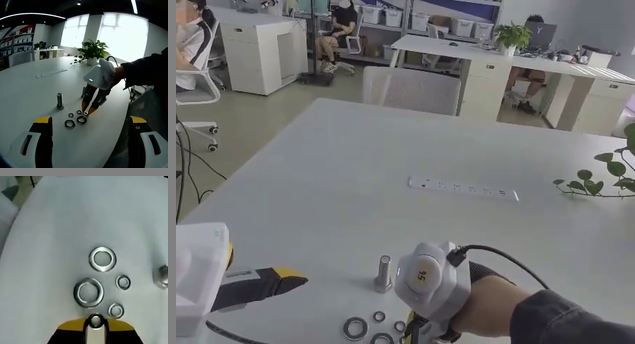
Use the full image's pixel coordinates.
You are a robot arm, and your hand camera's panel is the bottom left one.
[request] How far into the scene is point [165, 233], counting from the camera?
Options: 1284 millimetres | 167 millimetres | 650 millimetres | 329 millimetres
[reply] 167 millimetres
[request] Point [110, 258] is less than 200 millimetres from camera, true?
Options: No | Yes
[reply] Yes
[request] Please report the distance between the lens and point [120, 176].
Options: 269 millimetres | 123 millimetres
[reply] 269 millimetres
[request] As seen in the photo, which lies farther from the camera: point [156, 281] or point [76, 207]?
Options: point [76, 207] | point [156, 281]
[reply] point [76, 207]
